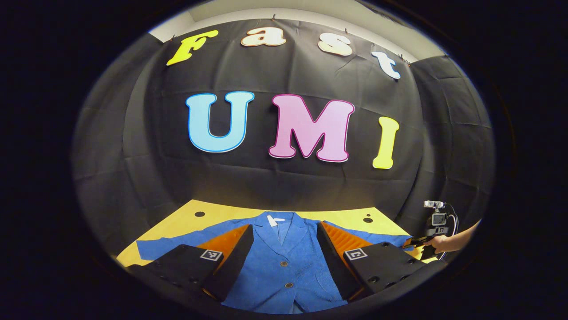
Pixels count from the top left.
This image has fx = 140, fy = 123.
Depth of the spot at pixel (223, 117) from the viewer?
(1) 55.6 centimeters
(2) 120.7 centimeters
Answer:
1
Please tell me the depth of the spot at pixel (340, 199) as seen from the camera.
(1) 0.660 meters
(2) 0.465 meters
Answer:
1
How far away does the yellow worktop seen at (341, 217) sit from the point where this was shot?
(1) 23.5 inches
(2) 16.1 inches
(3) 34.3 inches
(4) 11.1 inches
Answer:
1
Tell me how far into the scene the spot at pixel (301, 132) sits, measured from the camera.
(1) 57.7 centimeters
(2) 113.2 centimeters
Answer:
1
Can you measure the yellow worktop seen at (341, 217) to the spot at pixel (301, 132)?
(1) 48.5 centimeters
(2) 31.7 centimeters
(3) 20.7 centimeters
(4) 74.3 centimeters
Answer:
1
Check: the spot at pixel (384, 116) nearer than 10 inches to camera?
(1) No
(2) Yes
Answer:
1
